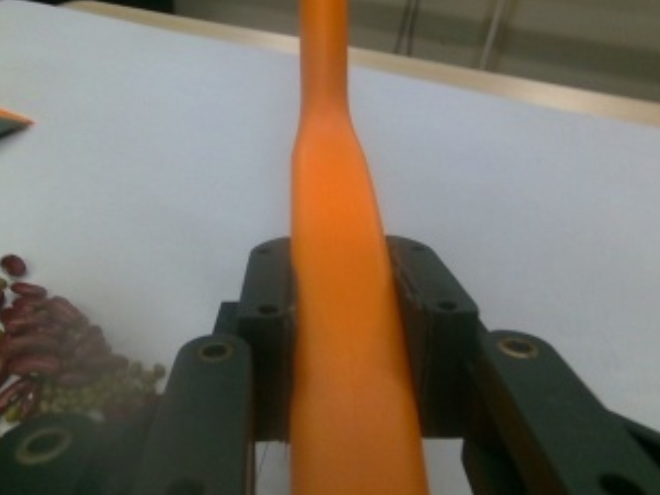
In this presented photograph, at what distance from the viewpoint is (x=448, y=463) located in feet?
0.47

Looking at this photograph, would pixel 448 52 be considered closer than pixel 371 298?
No

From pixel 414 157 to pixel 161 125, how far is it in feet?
0.54

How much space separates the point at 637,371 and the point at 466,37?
4.401ft

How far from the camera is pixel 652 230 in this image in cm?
24.8

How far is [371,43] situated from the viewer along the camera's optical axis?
1389 mm

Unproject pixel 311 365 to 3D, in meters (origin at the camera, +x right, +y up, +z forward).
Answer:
(-0.003, -0.020, 0.079)

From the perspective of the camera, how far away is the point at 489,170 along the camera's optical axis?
0.28 meters

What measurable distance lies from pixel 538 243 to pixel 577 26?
1.29 m

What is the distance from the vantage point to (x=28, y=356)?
16.1 cm

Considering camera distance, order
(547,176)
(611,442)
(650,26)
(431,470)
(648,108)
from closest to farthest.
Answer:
(611,442), (431,470), (547,176), (648,108), (650,26)

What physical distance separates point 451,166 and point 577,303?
4.31 inches

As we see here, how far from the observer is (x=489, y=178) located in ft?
0.90

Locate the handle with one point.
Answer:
(335, 313)

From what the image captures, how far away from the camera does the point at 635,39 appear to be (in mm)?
1225

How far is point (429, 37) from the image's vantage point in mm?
1348

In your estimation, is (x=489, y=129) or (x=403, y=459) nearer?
(x=403, y=459)

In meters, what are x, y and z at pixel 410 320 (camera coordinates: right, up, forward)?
(0.014, -0.013, 0.083)
